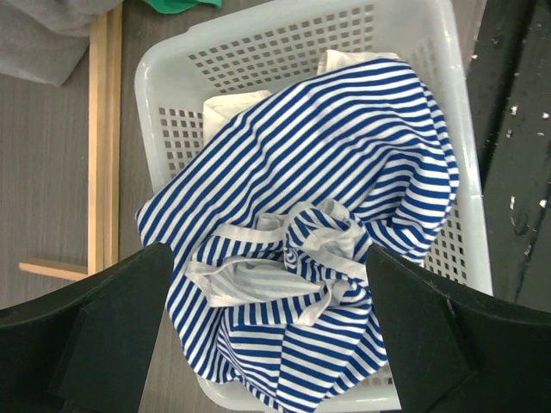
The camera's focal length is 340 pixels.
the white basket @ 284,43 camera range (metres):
0.30
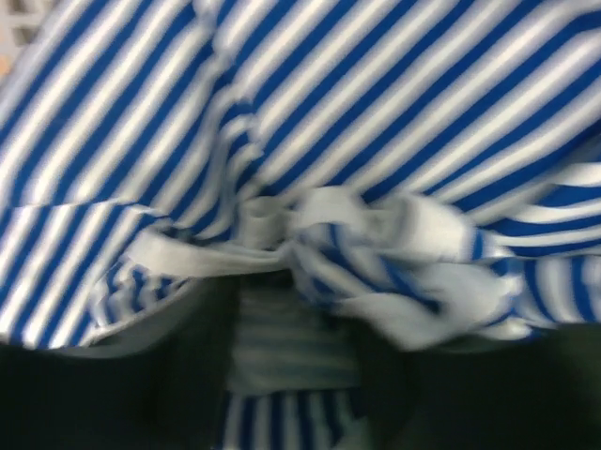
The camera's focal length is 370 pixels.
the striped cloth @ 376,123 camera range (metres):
0.10
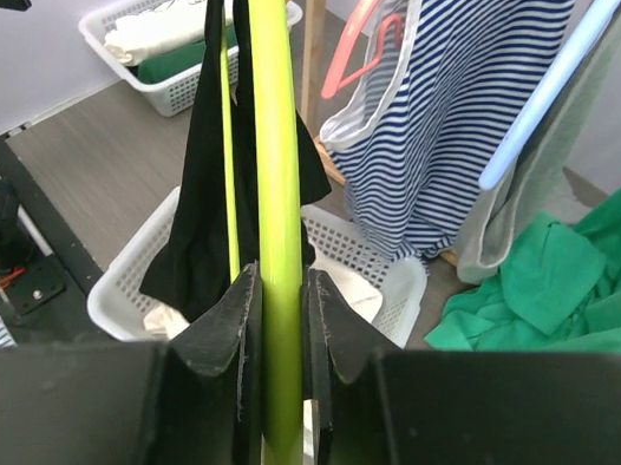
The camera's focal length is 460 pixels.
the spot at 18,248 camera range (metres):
0.62
